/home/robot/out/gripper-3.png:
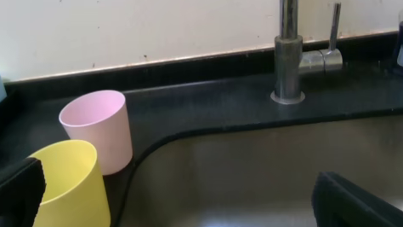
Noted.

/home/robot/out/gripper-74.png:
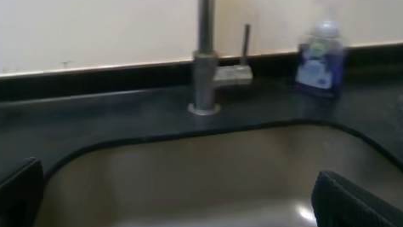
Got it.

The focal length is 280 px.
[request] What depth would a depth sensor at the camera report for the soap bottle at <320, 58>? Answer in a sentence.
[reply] The camera is 442 mm from the soap bottle at <320, 58>.
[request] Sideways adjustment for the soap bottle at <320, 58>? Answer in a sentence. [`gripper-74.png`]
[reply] That's 221 mm right.
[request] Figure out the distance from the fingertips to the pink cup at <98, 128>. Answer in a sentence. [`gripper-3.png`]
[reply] The gap is 223 mm.
